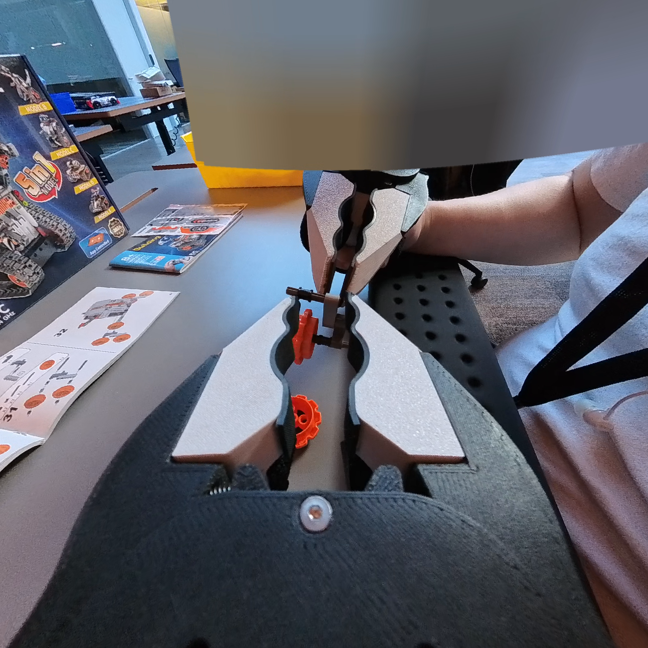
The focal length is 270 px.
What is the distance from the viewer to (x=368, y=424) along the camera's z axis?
0.230 feet

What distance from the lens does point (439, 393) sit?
0.260ft

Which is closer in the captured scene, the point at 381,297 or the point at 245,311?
the point at 381,297

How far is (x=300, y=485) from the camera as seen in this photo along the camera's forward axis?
17.4 cm

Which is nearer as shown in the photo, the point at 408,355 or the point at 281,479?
the point at 408,355

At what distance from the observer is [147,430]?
0.069 meters

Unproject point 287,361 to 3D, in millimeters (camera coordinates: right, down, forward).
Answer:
(-15, 15, 108)

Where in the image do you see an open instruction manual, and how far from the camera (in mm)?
(70, 350), 274 mm

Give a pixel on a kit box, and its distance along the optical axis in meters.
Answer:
(35,227), 0.340 meters

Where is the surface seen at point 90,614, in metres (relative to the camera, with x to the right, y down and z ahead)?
(-0.034, 0.042, 0.040)

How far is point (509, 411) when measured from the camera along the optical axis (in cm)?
17.7

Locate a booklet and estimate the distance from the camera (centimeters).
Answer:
[179, 238], 43.8 centimeters

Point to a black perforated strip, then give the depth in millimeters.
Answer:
(438, 333), 227 millimeters

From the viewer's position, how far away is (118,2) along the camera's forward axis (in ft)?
14.795

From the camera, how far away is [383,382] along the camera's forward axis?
0.272ft

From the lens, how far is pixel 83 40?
13.217 feet

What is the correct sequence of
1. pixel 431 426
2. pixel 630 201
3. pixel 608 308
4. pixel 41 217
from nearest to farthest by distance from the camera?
pixel 431 426 → pixel 608 308 → pixel 630 201 → pixel 41 217

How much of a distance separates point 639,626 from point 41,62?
633.0cm

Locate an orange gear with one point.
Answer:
[305,336]

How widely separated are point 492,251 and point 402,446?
318mm

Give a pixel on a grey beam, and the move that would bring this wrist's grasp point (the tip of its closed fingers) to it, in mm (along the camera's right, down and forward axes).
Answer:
(331, 308), offset (5, 6, 1)

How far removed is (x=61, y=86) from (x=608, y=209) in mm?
6242

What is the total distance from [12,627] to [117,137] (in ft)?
21.908
